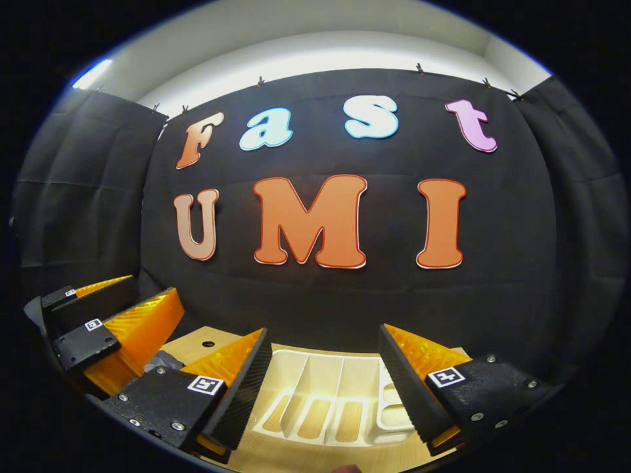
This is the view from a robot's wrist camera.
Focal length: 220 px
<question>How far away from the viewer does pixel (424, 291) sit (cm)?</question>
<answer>Approx. 58.5 cm.</answer>
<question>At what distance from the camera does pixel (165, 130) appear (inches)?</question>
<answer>Approx. 33.0 in.</answer>
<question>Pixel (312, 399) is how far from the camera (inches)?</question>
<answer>Approx. 15.6 in.</answer>
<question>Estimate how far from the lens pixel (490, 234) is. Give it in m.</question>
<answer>Approx. 0.513 m.</answer>
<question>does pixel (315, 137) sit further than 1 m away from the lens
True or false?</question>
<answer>False.</answer>
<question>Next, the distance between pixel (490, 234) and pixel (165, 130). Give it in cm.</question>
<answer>Approx. 163.8 cm.</answer>
